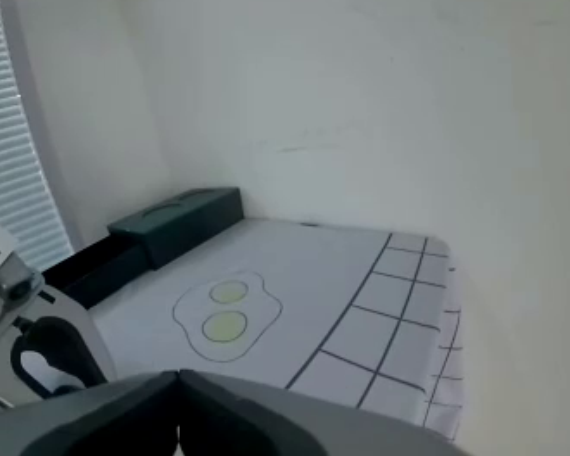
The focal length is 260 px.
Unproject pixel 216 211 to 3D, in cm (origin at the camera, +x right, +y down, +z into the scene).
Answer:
(-12.0, -3.1, 46.3)

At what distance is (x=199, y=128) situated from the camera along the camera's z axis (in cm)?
50.8

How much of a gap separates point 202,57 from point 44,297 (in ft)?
1.595

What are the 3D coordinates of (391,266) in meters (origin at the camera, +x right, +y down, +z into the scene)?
(0.126, 0.043, 0.320)

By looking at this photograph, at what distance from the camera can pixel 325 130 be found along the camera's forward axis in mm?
399

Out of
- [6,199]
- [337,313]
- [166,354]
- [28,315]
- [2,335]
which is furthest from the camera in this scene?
[6,199]

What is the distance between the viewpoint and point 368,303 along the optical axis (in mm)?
265

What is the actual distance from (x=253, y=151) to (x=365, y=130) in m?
0.194

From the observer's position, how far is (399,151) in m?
0.362

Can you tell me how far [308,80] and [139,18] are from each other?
0.439m

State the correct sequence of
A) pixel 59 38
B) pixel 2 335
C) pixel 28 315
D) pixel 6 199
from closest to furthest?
pixel 2 335 → pixel 28 315 → pixel 6 199 → pixel 59 38

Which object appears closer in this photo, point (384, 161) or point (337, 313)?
point (337, 313)

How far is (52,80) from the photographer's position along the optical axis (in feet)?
1.188

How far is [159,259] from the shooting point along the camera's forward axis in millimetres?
363

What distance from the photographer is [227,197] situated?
484 mm

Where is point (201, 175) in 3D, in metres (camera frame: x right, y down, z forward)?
(-0.179, -0.120, 0.555)

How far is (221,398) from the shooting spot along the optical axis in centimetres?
7.7

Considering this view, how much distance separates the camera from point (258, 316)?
25.8cm

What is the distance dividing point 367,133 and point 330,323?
26.1 cm

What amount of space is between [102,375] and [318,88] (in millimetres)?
434

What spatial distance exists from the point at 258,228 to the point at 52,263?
0.453m

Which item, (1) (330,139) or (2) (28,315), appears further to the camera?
(1) (330,139)

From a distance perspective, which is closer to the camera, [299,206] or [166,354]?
[166,354]
